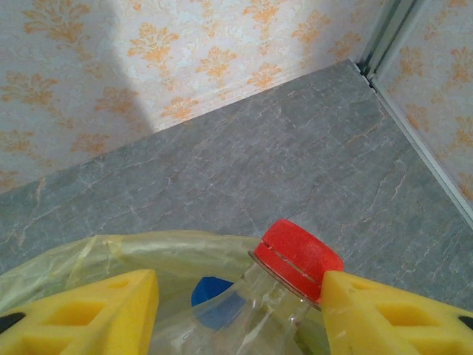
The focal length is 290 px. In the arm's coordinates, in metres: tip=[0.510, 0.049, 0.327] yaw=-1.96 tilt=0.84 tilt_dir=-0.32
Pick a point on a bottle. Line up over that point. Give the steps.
Bottle: pixel (253, 318)
Going straight down, the gripper lands at: (244, 284)
Error right in the picture: about 0.003 m
Error up in the picture: about -0.012 m
Picture right, in the arm's axes = (cos(yaw), sin(yaw)) = (cos(-1.96), sin(-1.96)) = (-0.379, -0.925)
Picture up, in the arm's axes = (-sin(yaw), cos(yaw)) = (0.925, -0.379)
Move = error right * picture right + error up * picture up = 0.003 * (-0.379, -0.925) + (-0.012) * (0.925, -0.379) = (-0.012, 0.002) m
New position = tip + move = (0.510, 0.049) + (-0.012, 0.002) = (0.498, 0.051) m
Distance to move = sqrt((-0.012)^2 + 0.002^2) = 0.012 m
Lined up already (within 0.02 m)? 0.012 < 0.02, so yes
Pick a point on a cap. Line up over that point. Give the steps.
Cap: pixel (288, 251)
Going straight down, the gripper lands at: (244, 284)
Error right in the picture: about 0.016 m
Error up in the picture: about 0.010 m
Picture right, in the arm's axes = (cos(yaw), sin(yaw)) = (cos(-1.96), sin(-1.96)) = (-0.379, -0.925)
Picture up, in the arm's axes = (-sin(yaw), cos(yaw)) = (0.925, -0.379)
Move = error right * picture right + error up * picture up = 0.016 * (-0.379, -0.925) + 0.010 * (0.925, -0.379) = (0.003, -0.019) m
New position = tip + move = (0.510, 0.049) + (0.003, -0.019) = (0.513, 0.030) m
Distance to move = sqrt(0.003^2 + (-0.019)^2) = 0.019 m
Lined up already (within 0.02 m)? 0.019 < 0.02, so yes
